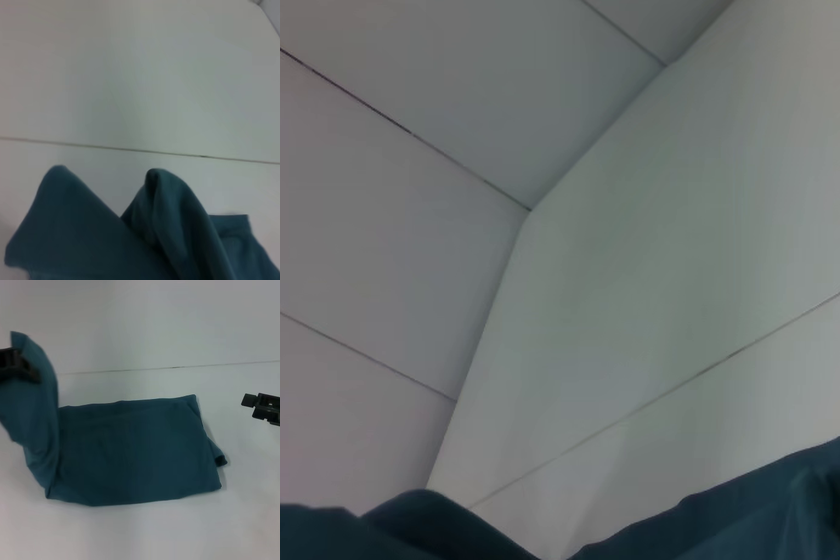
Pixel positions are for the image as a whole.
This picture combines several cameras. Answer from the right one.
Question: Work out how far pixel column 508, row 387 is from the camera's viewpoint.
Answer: 0.887 m

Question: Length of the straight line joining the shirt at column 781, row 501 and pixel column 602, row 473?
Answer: 0.223 m

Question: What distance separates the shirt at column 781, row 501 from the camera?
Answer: 0.368 m

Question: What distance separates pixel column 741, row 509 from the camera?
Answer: 0.410 m

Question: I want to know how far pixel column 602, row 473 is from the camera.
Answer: 0.573 m

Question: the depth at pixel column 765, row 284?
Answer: 0.508 m

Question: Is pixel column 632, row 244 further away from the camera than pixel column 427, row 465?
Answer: No

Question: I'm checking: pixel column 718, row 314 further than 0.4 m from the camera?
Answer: Yes

